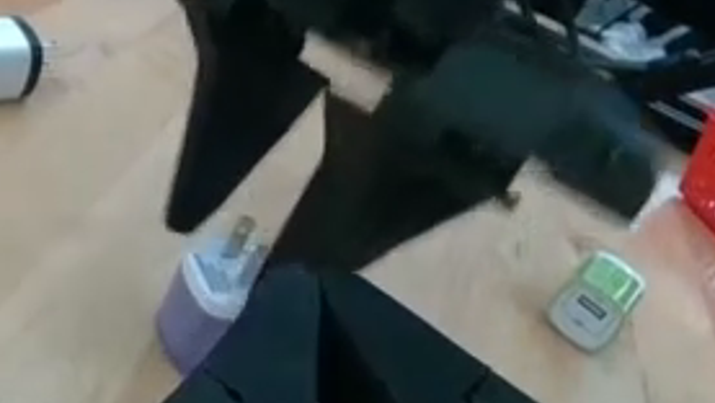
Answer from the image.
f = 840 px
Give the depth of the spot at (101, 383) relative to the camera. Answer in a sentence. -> In this image, the depth of the spot at (101, 383) is roughly 245 mm.
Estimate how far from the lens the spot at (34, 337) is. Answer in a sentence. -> Looking through the camera, the spot at (34, 337) is about 247 mm away.
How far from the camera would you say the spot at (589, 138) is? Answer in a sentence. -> The estimated depth of the spot at (589, 138) from the camera is 185 mm.
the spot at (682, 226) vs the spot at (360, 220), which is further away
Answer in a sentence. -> Seen from the camera, of the spot at (682, 226) and the spot at (360, 220) the further one is the spot at (682, 226).
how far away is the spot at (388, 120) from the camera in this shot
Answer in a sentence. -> The distance between the lens and the spot at (388, 120) is 201 mm.
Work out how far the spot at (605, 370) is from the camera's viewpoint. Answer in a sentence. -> Along the camera's viewing axis, the spot at (605, 370) is 375 mm out.
